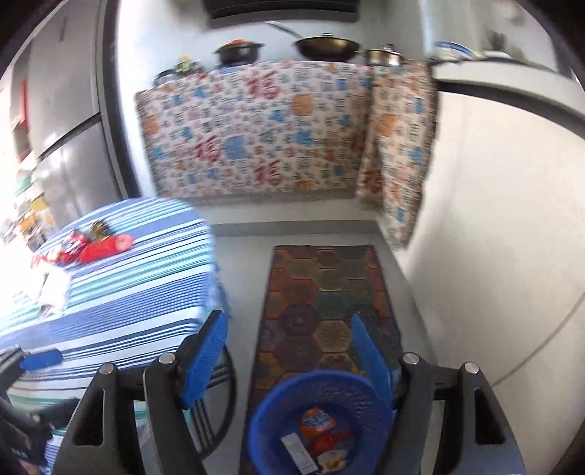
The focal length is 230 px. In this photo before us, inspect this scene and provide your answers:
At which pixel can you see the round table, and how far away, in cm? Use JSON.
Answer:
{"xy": [146, 292], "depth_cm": 25.2}

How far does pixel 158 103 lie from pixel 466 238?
43.66 inches

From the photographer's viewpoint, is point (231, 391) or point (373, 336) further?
point (231, 391)

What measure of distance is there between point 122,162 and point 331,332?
109.9 cm

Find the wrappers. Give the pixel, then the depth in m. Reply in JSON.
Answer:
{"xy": [98, 249], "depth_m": 0.292}

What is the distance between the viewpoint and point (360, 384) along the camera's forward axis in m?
0.336

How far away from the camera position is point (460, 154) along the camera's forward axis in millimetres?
365

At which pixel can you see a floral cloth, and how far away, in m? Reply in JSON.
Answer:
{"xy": [255, 128], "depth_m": 0.739}

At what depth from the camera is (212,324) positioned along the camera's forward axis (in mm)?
98

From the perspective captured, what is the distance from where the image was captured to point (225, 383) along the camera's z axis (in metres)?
0.562

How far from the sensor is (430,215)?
1.768 ft

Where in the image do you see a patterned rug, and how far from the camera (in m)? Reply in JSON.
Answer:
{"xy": [325, 292], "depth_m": 0.829}

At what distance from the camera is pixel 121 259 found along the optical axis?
30.3 cm

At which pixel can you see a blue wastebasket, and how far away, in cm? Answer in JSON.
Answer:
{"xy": [318, 420], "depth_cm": 42.0}

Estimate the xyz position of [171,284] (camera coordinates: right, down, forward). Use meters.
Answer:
(-0.153, 0.042, 0.263)

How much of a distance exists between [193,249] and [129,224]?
0.221 meters

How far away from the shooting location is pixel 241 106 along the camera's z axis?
26.80 inches

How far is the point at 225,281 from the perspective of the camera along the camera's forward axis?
896mm

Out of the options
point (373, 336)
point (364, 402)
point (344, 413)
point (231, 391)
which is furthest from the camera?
point (231, 391)

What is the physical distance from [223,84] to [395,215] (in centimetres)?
77.0

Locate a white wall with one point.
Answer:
(493, 219)

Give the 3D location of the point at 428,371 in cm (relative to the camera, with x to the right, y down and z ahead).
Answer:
(5.1, 4.3, 6.1)

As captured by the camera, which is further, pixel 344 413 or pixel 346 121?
pixel 346 121
